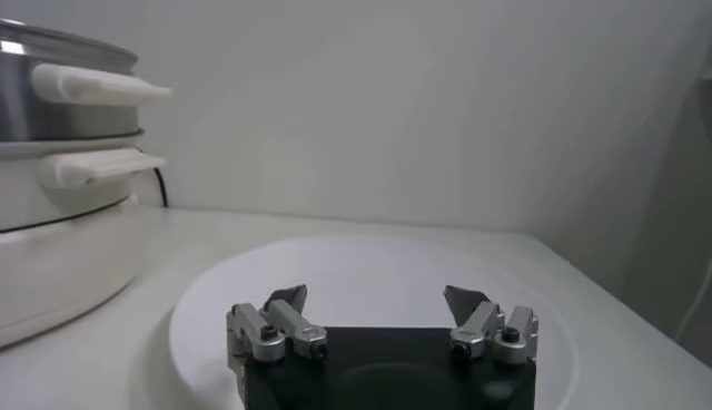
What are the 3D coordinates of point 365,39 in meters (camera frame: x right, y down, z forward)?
(0.008, -0.255, 0.555)

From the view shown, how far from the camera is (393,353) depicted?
14.5cm

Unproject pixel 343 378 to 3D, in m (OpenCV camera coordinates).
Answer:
(-0.006, 0.061, 0.129)

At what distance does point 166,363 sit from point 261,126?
0.412 m

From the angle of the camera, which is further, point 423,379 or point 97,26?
point 97,26

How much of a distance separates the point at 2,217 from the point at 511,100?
23.89 inches

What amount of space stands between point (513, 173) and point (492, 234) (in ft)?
0.354

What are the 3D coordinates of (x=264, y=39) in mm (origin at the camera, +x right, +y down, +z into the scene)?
(-149, -259, 564)

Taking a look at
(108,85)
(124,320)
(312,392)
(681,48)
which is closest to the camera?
(312,392)

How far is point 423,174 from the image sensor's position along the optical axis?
1.993 feet

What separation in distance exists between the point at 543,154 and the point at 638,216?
0.206 m

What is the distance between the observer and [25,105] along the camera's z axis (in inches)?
9.32

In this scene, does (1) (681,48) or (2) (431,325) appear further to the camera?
(1) (681,48)

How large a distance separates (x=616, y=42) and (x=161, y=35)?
704mm

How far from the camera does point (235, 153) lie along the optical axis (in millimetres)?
604

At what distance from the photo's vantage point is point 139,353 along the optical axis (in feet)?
0.878

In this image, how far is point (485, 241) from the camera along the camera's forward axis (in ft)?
1.908

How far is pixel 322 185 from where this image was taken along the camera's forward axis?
0.615m

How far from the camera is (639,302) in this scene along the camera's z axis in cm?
66.2

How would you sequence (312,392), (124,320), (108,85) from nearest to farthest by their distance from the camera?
(312,392) → (108,85) → (124,320)

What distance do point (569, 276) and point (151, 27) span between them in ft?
2.328

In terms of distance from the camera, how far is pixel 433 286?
0.390 metres

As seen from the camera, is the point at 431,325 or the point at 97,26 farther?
the point at 97,26
